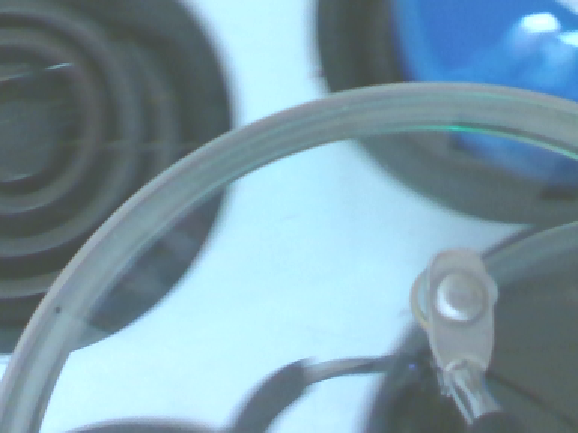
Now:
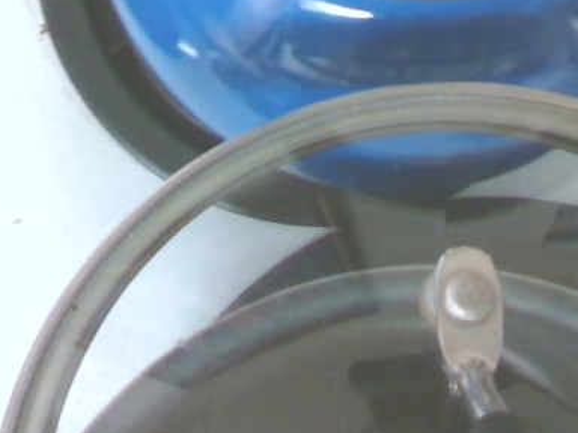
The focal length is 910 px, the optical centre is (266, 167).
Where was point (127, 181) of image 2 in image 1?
[375, 186]
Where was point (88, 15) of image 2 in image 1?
[350, 64]
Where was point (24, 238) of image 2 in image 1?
[299, 227]
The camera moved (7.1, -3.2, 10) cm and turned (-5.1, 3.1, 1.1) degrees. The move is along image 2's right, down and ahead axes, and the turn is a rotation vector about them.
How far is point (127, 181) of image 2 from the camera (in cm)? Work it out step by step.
Same point in image 1: (375, 186)
Lens distortion: small
With the camera's turn undone = (375, 186) rotated by (5.1, -3.1, -1.1) degrees = (325, 103)
Parallax in x = 325 - 127 = 198 px
Pixels from centre = 325 - 266 = 59 px
Depth = (focal length * move right - pixels from centre * move ahead) / parallax = (910 * 7.1 - 59 * 10) / 198 = (6461 - 590) / 198 = 5871 / 198 = 29.7 cm
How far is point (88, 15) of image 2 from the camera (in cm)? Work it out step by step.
Same point in image 1: (350, 64)
Lens distortion: small
With the camera's turn undone = (350, 64) rotated by (5.1, -3.1, -1.1) degrees = (299, -20)
Parallax in x = 299 - 88 = 211 px
Pixels from centre = 299 - 266 = 33 px
Depth = (focal length * move right - pixels from centre * move ahead) / parallax = (910 * 7.1 - 33 * 10) / 211 = (6461 - 330) / 211 = 6131 / 211 = 29.1 cm
